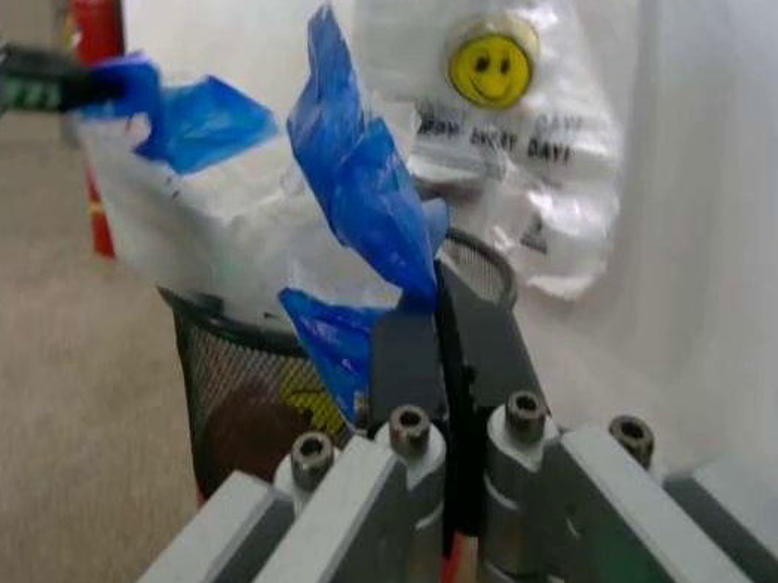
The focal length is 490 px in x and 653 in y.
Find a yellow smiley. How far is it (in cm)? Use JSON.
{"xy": [490, 68], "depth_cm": 54.2}
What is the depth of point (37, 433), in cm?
60.0
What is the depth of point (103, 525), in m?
0.50
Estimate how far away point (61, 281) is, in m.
0.96
